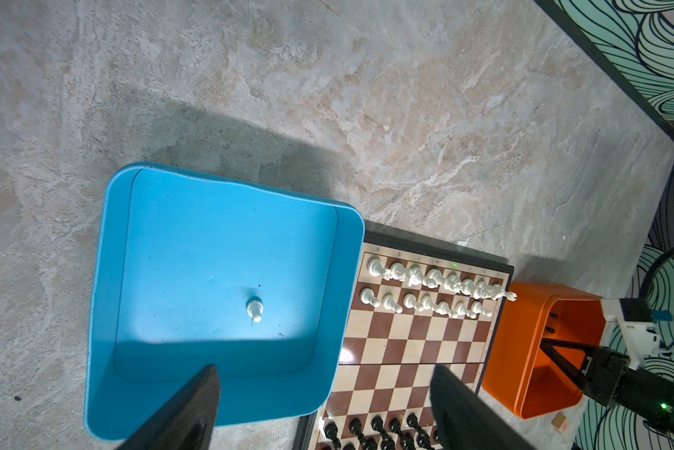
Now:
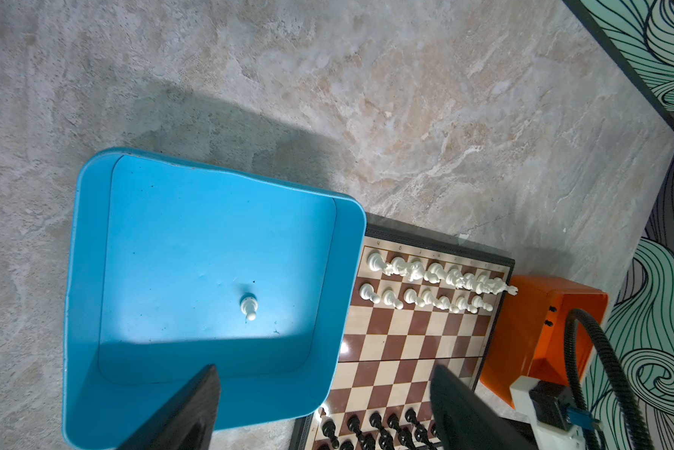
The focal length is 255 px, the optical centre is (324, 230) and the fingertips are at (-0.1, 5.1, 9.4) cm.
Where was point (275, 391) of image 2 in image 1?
[278, 391]
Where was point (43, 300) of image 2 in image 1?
[67, 301]
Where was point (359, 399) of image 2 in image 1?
[361, 402]
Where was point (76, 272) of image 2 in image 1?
[101, 276]
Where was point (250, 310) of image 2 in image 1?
[256, 312]
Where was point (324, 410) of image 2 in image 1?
[326, 413]
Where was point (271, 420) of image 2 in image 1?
[274, 418]
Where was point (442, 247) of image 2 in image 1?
[440, 254]
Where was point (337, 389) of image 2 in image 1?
[339, 391]
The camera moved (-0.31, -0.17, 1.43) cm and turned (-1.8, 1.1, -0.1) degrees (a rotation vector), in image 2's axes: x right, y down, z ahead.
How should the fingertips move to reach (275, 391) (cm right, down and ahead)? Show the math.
Same point in image 1: (278, 391)
Lens distortion: small
Without the rotation = (278, 391) rotated by (1.8, -1.1, 0.1) degrees = (274, 380)
Disparity in y = 380 − 391 = -11 px
Pixels from centre = 380 − 230 = 150 px
Depth = (focal length × move down − pixels from centre × move ahead) / disparity = (255 × (-0.17) − 150 × 1.43) / (-11) = (-43.35 − 214.5) / (-11) = -257.85 / (-11) = 23.4 cm
Right of the camera ≈ -4.5 cm
Down from the camera ≈ 13.7 cm
Offset = (right, down, depth) − fingertips = (-4.5, 13.7, 23.4) − (-0.1, 5.1, 9.4) = (-4.4, 8.6, 14.0) cm
Between the fingers? no
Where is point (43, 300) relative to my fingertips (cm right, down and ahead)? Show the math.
Same point in image 1: (67, 301)
Lens distortion: small
Without the rotation = (67, 301) rotated by (1.8, -1.1, 0.1) degrees = (59, 293)
Disparity in x = 59 − 43 = 16 px
Pixels from centre = 59 − 324 = -265 px
Depth = (focal length × move right − pixels from centre × move ahead) / disparity = (255 × (-0.31) − (-265) × 1.43) / 16 = (-79.05 − (-378.95)) / 16 = 299.9 / 16 = 18.7 cm
Right of the camera ≈ -20.7 cm
Down from the camera ≈ 4.8 cm
Offset = (right, down, depth) − fingertips = (-20.7, 4.8, 18.7) − (-0.1, 5.1, 9.4) = (-20.6, -0.3, 9.3) cm
Between the fingers? no
